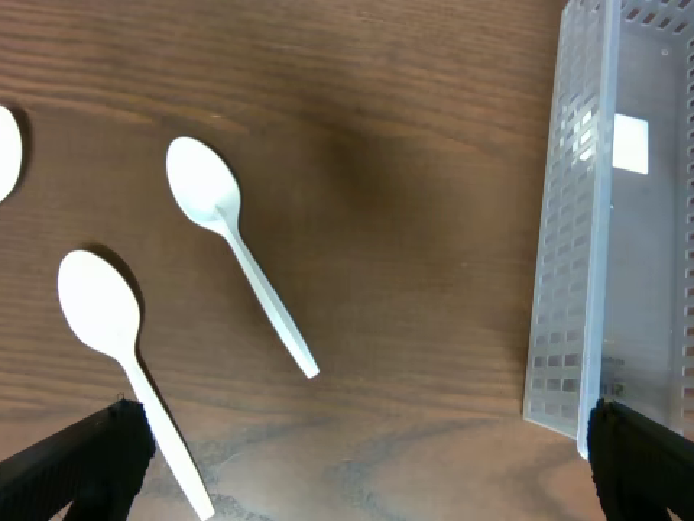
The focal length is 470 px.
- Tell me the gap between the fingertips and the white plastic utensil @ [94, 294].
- about 243 millimeters
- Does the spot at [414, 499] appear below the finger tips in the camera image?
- yes
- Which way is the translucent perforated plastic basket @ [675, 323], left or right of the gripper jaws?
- right
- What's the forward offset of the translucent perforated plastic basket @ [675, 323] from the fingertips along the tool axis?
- about 203 millimeters
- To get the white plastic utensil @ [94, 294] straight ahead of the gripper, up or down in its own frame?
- down
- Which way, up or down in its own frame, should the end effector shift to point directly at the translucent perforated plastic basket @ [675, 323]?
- down
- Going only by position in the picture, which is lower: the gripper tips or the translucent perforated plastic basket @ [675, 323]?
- the gripper tips
